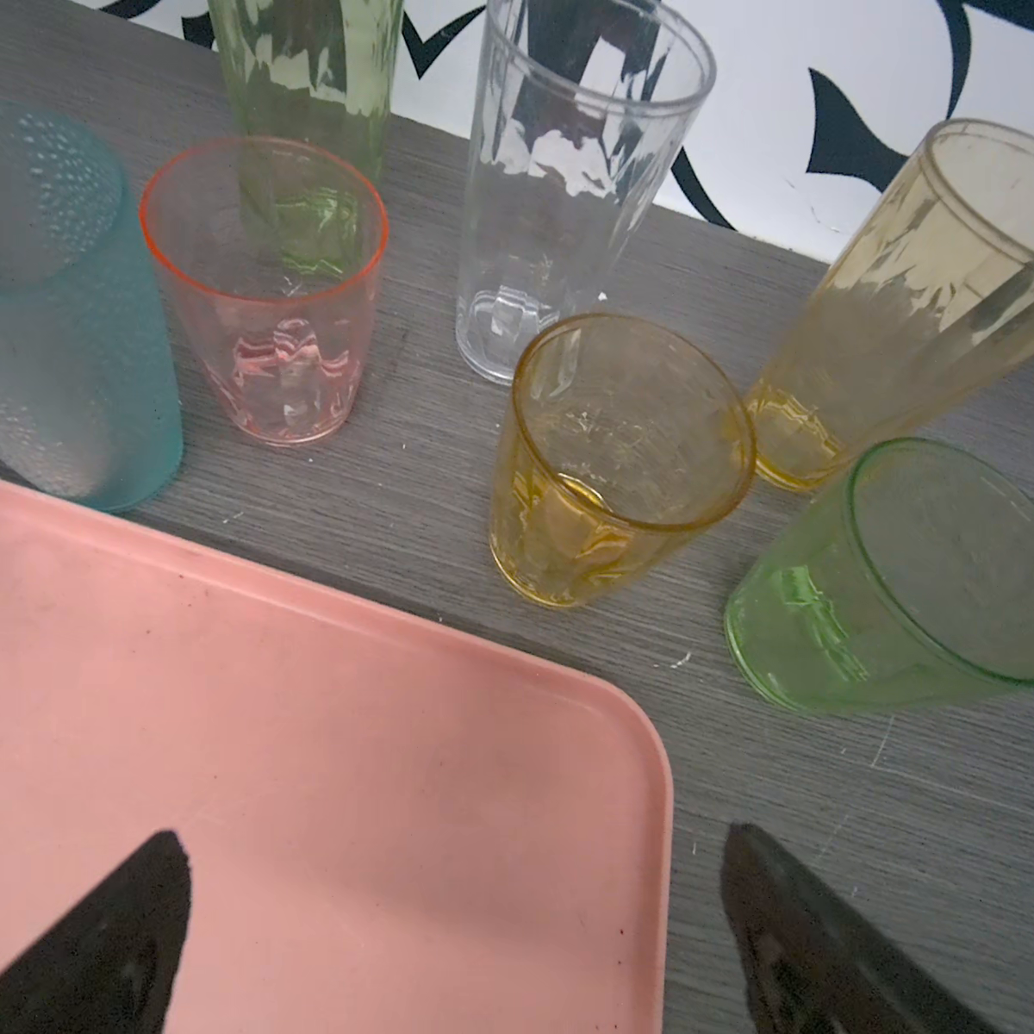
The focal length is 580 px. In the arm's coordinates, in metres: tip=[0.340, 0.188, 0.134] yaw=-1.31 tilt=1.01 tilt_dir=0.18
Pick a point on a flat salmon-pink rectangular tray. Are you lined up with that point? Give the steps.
Flat salmon-pink rectangular tray: pixel (204, 761)
Going straight down, the gripper lands at: (411, 872)
Gap right in the picture ≈ -0.074 m
Gap up in the picture ≈ 0.032 m
Picture right, in the arm's axes = (cos(yaw), sin(yaw)) = (cos(-1.31), sin(-1.31)) = (0.258, -0.966)
Picture up, in the arm's axes = (-sin(yaw), cos(yaw)) = (0.966, 0.258)
Move = gap right * picture right + gap up * picture up = -0.074 * (0.258, -0.966) + 0.032 * (0.966, 0.258) = (0.012, 0.080) m
New position = tip + move = (0.340, 0.188) + (0.012, 0.080) = (0.352, 0.268) m
Distance to move = sqrt(0.012^2 + 0.080^2) = 0.081 m
Lined up (within 0.02 m)? 0.081 >= 0.02, so no
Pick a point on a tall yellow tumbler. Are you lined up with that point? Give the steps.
Tall yellow tumbler: pixel (948, 295)
Going straight down, the gripper lands at: (411, 872)
Gap right in the picture ≈ 0.181 m
Gap up in the picture ≈ 0.164 m
Picture right, in the arm's axes = (cos(yaw), sin(yaw)) = (cos(-1.31), sin(-1.31)) = (0.258, -0.966)
Picture up, in the arm's axes = (-sin(yaw), cos(yaw)) = (0.966, 0.258)
Move = gap right * picture right + gap up * picture up = 0.181 * (0.258, -0.966) + 0.164 * (0.966, 0.258) = (0.205, -0.133) m
New position = tip + move = (0.340, 0.188) + (0.205, -0.133) = (0.545, 0.055) m
Distance to move = sqrt(0.205^2 + (-0.133)^2) = 0.244 m
Lined up (within 0.02 m)? 0.244 >= 0.02, so no
